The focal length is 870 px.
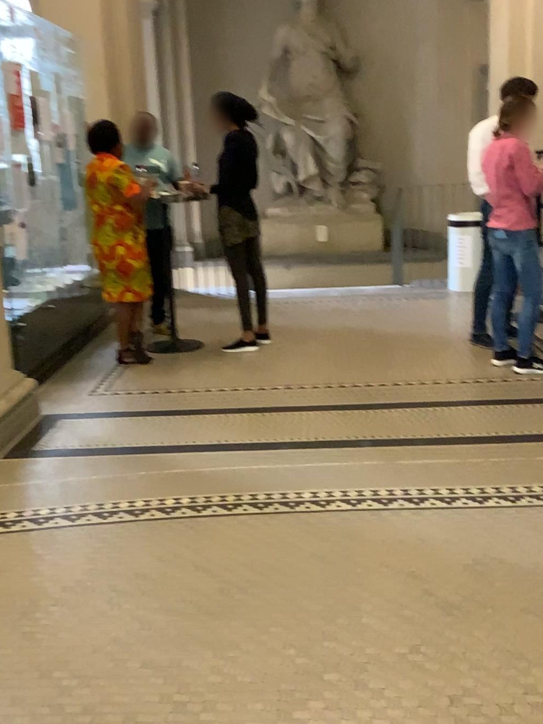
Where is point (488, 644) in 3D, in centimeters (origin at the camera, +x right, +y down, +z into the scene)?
(61, 80, 247)

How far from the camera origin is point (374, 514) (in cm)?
337

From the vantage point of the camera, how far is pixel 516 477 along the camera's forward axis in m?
3.62

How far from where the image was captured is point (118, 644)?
2.56m

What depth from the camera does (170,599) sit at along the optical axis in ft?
9.18

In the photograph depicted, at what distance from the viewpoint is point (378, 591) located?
9.13 ft

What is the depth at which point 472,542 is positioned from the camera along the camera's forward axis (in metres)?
3.08

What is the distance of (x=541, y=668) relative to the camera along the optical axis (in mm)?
2339

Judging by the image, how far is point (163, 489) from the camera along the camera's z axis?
12.1 feet

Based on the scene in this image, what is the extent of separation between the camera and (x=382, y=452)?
4.00 meters

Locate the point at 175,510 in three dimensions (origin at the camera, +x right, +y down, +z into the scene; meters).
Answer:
(-0.38, 0.59, 3.50)

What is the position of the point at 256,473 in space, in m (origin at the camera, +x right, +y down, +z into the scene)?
(-0.06, 0.49, 3.83)
